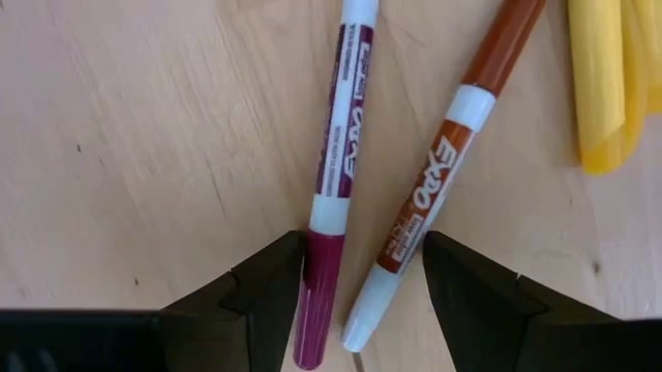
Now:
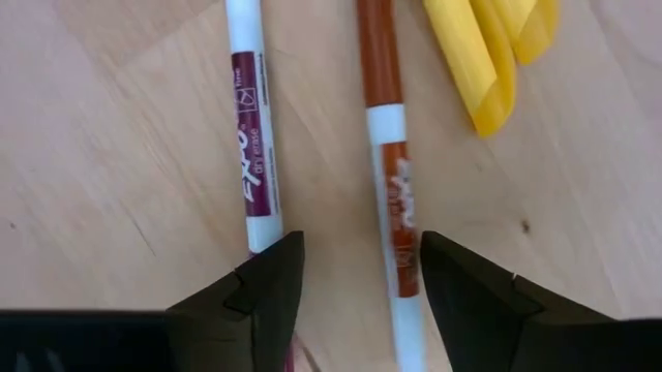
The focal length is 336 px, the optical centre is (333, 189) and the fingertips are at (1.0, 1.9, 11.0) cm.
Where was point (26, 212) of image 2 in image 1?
[99, 138]
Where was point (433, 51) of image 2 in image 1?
[559, 62]
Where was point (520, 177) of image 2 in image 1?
[605, 219]
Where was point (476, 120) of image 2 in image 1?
[586, 157]
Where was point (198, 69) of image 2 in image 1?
[321, 30]
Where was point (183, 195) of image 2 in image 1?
[271, 158]
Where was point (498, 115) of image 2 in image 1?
[613, 159]
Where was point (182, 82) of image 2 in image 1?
[302, 40]
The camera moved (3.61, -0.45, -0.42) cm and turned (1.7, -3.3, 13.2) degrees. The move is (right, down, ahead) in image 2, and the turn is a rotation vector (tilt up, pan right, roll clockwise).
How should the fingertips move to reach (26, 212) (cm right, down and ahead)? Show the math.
Match in image 1: (99, 138)
Lens distortion: small
With the camera's turn undone = (99, 138) rotated by (-1.7, 3.3, -13.2) degrees = (123, 200)
Parallax in x = 123 − 26 = 97 px
Pixels from centre = 123 − 333 = -210 px
Depth = (focal length × move right − pixels from centre × move ahead) ÷ parallax = (336 × 3.61 − (-210) × (-0.42)) ÷ 97 = (1212.96 − 88.2) ÷ 97 = 1124.76 ÷ 97 = 11.6 cm
Right of the camera ≈ -10.8 cm
Down from the camera ≈ 0.8 cm
From the fingertips = (right, down, depth) − fingertips = (-10.8, 0.8, 11.6) − (1.0, 1.9, 11.0) = (-11.8, -1.1, 0.6) cm
Would closing now pinch that exact spot? no
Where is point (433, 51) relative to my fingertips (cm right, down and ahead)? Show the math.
Match in image 1: (559, 62)
Lens distortion: small
With the camera's turn undone = (559, 62) rotated by (-1.7, 3.3, -13.2) degrees = (549, 17)
Parallax in x = 549 − 433 = 116 px
Pixels from centre = 549 − 333 = 216 px
Depth = (focal length × move right − pixels from centre × move ahead) ÷ parallax = (336 × 3.61 − 216 × (-0.42)) ÷ 116 = (1212.96 − (-90.72)) ÷ 116 = 1303.68 ÷ 116 = 11.2 cm
Right of the camera = (x − centre x) × depth ÷ focal length = (433 − 333) × 11.2 ÷ 336 = 3.3 cm
Down from the camera = (y − centre y) × depth ÷ focal length = (51 − 189) × 11.2 ÷ 336 = -4.6 cm
From the fingertips = (right, down, depth) − fingertips = (3.3, -4.6, 11.2) − (1.0, 1.9, 11.0) = (2.3, -6.5, 0.2) cm
Would closing now pinch that exact spot? no
